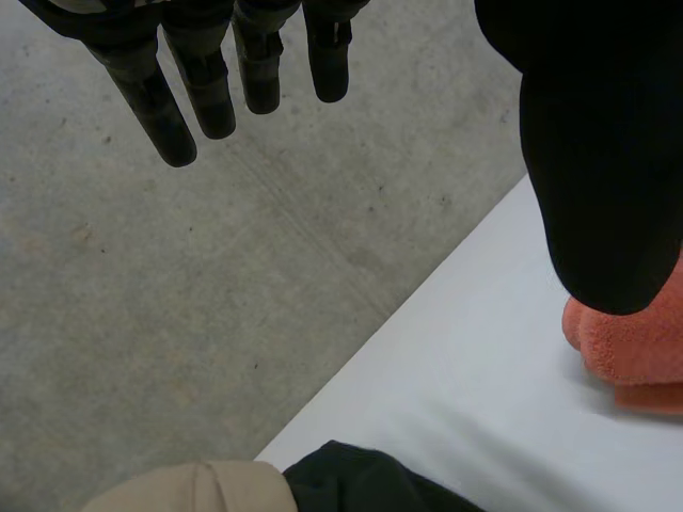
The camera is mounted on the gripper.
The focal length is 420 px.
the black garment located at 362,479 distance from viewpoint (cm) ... 32.1
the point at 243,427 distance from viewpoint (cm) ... 63.5
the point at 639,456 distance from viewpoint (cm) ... 23.8
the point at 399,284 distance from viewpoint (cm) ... 71.0
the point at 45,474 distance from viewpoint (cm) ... 56.3
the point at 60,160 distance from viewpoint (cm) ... 57.8
